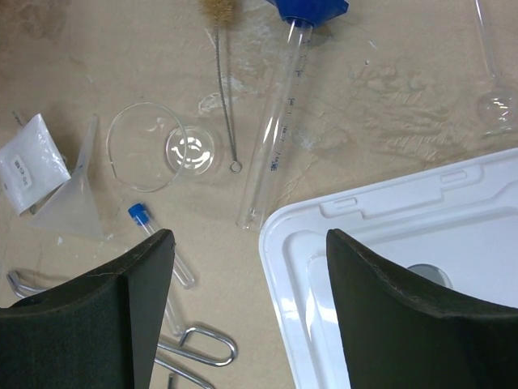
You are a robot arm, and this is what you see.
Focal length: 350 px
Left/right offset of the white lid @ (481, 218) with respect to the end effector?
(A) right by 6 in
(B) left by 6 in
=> A
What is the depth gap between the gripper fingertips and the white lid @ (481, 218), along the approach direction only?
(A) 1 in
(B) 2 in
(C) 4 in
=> B
